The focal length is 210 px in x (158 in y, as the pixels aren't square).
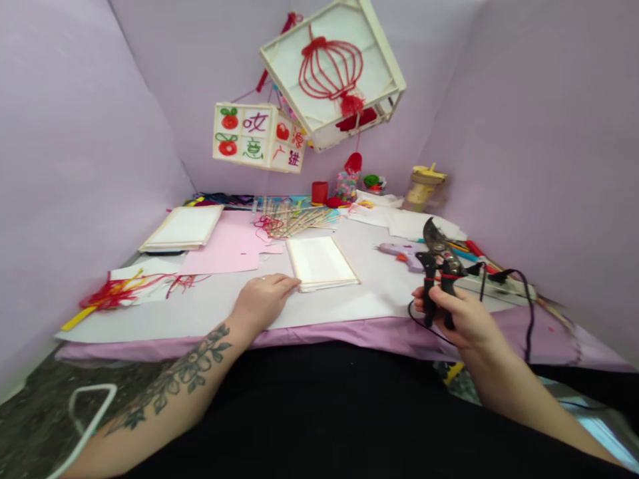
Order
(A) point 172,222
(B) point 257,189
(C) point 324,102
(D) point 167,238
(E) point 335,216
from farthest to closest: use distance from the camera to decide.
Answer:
(B) point 257,189 → (E) point 335,216 → (A) point 172,222 → (D) point 167,238 → (C) point 324,102

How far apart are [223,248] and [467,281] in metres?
0.525

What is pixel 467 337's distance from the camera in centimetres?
26.4

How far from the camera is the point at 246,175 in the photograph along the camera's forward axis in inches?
28.45

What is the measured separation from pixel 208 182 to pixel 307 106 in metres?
0.493

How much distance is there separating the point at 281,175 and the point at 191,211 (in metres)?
0.333

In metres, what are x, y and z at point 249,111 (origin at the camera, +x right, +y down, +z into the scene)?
(-0.145, -0.353, 0.436)

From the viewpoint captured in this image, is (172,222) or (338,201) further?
(338,201)

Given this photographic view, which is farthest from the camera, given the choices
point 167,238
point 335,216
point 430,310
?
point 335,216

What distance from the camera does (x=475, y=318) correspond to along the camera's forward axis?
0.259m

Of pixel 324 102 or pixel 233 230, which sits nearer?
pixel 324 102

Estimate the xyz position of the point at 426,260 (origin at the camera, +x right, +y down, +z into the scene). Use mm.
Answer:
(163, 43, 318)

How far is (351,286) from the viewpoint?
40.1 cm

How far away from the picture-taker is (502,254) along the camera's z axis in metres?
0.464

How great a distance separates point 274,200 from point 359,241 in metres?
0.372

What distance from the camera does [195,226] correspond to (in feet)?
1.664

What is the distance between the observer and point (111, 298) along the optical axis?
0.351 meters

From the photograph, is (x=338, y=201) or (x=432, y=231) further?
(x=338, y=201)

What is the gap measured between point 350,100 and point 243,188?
0.501 metres

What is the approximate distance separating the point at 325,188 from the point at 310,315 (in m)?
0.521

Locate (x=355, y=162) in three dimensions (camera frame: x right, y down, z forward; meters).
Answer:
(0.095, -0.269, 0.552)

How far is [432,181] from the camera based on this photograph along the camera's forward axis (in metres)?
0.574

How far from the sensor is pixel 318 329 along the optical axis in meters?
0.327
